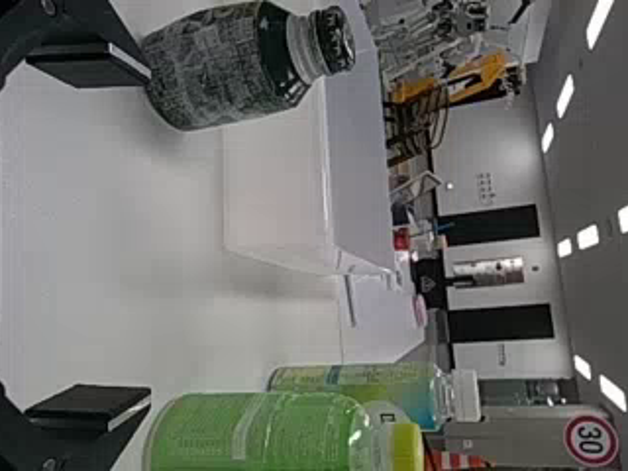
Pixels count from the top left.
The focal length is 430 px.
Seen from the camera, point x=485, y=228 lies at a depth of 659.6cm.
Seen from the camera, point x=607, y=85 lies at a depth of 471.7cm.
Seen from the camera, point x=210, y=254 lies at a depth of 33.9cm.
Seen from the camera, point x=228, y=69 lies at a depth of 25.9cm.
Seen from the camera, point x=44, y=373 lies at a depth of 20.8cm.
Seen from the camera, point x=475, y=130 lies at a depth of 662.8cm.
